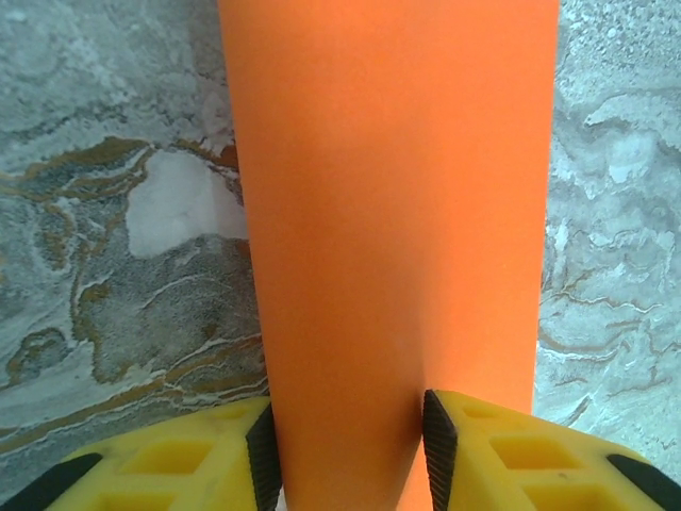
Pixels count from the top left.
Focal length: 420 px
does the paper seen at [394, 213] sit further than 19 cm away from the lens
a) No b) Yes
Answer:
a)
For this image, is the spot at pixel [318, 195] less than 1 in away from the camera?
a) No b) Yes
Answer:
a)
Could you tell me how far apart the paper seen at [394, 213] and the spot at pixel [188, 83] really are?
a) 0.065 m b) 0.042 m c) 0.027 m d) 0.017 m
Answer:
b)
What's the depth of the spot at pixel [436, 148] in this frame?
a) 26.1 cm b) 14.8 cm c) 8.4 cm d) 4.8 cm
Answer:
c)
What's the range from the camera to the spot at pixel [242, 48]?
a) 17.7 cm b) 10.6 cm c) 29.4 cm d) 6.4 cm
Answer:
d)
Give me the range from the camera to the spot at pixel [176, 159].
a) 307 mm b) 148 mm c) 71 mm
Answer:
c)
